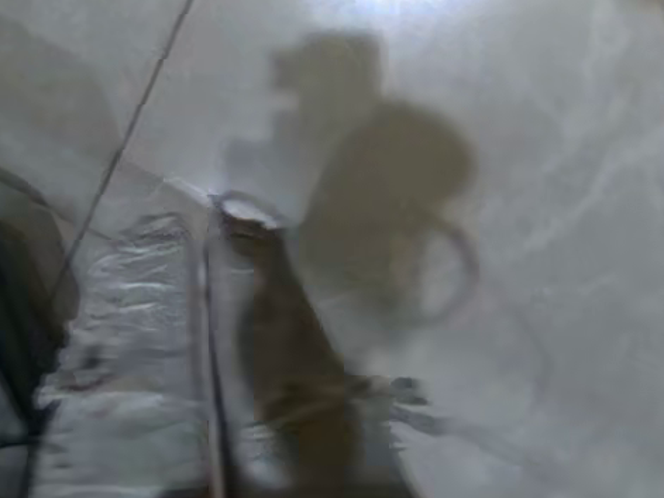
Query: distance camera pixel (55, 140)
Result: 71.7 centimeters
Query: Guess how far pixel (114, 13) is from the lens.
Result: 69.1 centimeters
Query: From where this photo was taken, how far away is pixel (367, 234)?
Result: 72.1 centimeters
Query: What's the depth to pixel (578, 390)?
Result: 74.2 centimeters
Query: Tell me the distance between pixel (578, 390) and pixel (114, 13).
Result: 46.1 centimeters
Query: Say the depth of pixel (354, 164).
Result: 70.7 centimeters
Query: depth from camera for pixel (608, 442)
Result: 75.1 centimeters
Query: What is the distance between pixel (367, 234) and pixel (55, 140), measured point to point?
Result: 26.3 centimeters
